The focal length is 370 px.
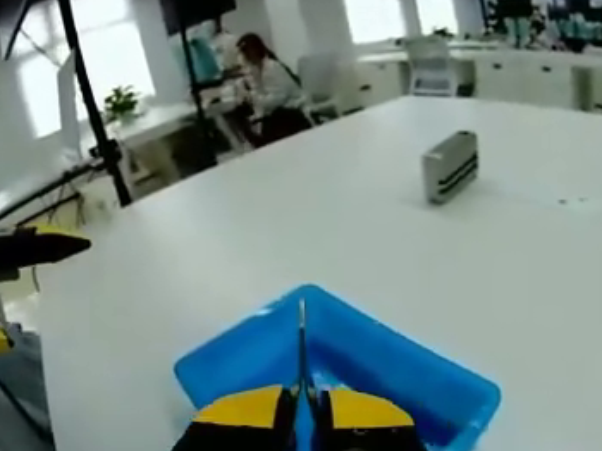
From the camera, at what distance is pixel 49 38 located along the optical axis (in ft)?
9.65

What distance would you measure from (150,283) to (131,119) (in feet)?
9.61

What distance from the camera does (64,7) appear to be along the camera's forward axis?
25.16 inches

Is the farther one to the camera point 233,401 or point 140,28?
point 140,28

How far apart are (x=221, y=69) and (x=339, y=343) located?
5.969 feet

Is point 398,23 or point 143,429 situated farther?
point 398,23

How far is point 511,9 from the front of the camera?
3768mm

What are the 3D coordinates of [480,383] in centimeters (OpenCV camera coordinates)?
(9.4, 8.4, 16.2)

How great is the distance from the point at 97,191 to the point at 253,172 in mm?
313

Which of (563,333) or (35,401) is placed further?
(35,401)

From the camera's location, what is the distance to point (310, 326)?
0.28m

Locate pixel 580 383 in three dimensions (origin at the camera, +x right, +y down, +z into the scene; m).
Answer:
(0.195, 0.112, 0.181)

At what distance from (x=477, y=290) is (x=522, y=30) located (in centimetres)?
546.0

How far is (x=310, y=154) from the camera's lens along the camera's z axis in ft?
2.46

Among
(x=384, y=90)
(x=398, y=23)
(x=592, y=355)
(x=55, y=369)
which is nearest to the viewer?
(x=592, y=355)

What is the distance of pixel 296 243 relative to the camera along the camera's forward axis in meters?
0.44

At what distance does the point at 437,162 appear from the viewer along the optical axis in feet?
1.39

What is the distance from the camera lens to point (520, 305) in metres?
0.26

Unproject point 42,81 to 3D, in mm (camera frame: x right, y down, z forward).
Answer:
(-2885, -1571, 3054)

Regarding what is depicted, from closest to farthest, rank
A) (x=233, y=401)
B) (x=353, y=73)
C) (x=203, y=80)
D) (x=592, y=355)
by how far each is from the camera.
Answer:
(x=233, y=401) → (x=592, y=355) → (x=203, y=80) → (x=353, y=73)

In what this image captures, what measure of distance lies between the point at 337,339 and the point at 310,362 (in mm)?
29

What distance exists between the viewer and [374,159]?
646 mm

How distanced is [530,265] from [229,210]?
1.424 feet
